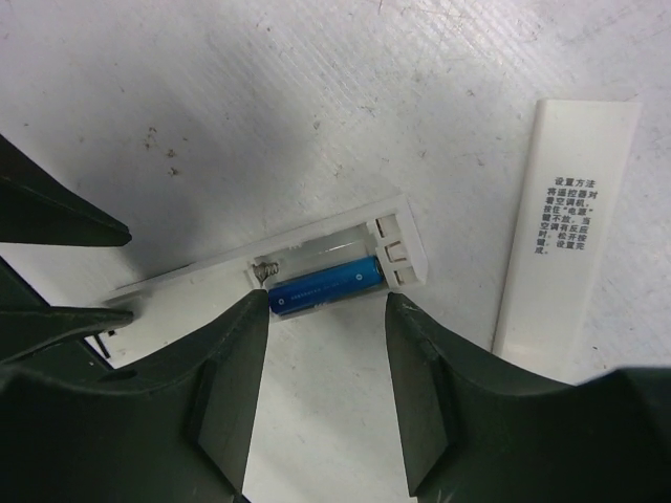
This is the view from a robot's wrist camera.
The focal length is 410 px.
### find the forward offset of the battery near (x=327, y=285) from the fingertips along the gripper's pointing direction
Report lengths in centimetres.
0.7 centimetres

